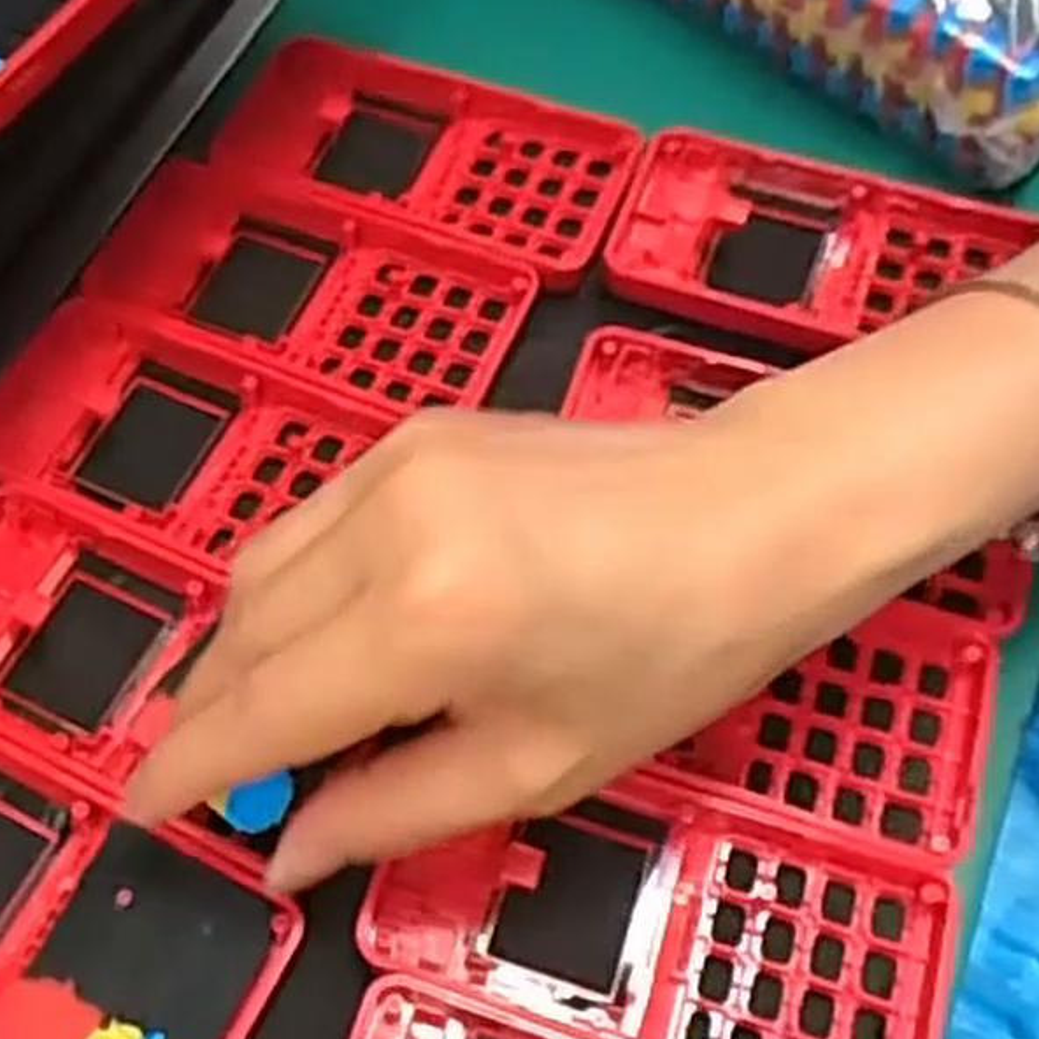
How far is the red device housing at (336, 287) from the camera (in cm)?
40.2
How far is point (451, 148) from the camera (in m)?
0.420
